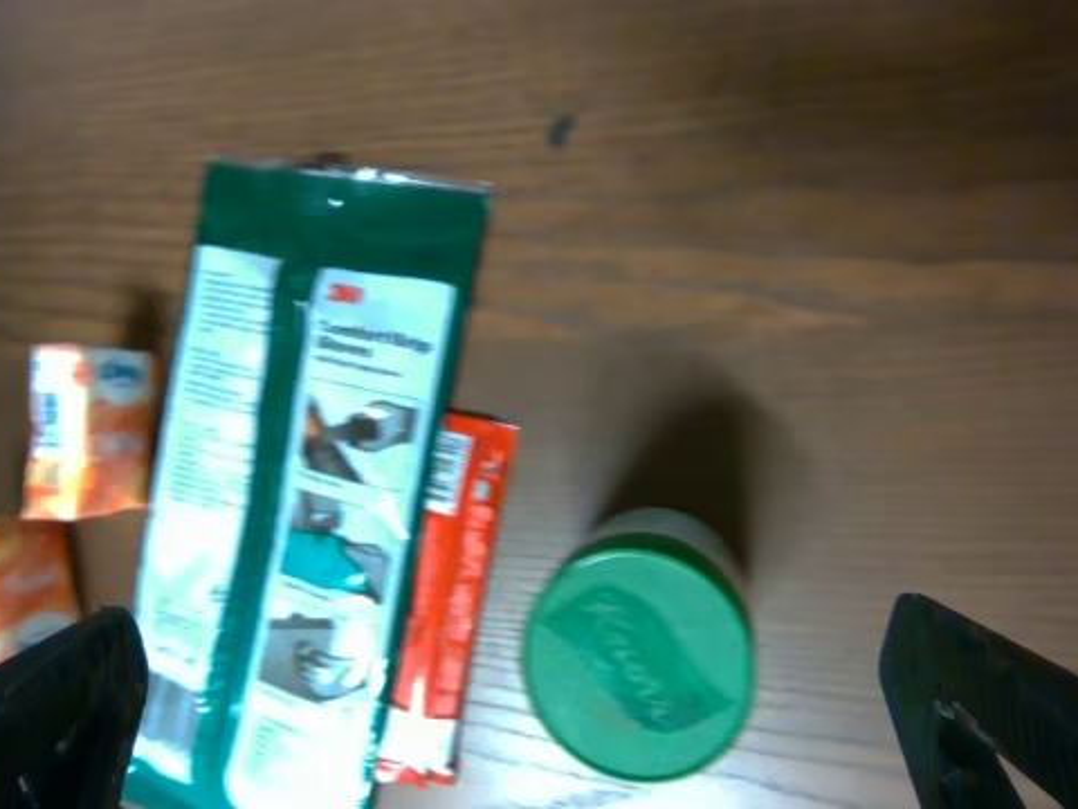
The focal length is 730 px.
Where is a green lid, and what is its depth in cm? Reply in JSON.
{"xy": [638, 673], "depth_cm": 19.9}
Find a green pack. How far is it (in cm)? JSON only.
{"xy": [335, 255], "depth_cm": 31.2}
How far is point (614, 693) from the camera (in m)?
0.20
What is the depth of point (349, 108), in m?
0.32
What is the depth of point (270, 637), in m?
0.31
